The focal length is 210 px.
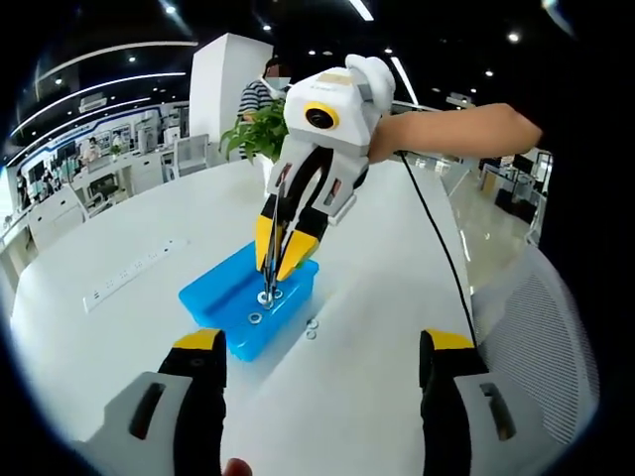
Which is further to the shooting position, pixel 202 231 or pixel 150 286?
pixel 202 231

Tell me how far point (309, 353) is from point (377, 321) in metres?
0.108

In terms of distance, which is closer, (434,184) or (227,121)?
(434,184)

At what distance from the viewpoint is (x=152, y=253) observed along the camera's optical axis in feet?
1.131

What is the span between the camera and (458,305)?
0.298m

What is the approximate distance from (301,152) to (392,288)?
0.264 m

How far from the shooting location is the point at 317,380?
7.71 inches

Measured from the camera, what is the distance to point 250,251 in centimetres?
32.3

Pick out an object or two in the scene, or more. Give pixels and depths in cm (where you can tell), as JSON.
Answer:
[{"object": "washer", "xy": [264, 297]}, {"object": "tweezers", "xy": [271, 260], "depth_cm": 17.5}]

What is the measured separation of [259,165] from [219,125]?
2.171m

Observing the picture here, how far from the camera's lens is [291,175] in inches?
7.16

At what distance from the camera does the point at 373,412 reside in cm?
16.2

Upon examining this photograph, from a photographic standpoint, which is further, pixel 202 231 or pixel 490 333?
pixel 202 231

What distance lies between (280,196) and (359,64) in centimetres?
13.2

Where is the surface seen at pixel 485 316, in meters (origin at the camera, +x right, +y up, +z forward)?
(0.286, -0.137, 0.264)

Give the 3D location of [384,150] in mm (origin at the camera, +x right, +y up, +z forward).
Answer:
(68, 96, 208)

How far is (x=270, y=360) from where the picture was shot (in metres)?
0.212

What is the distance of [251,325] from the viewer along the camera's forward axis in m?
0.249
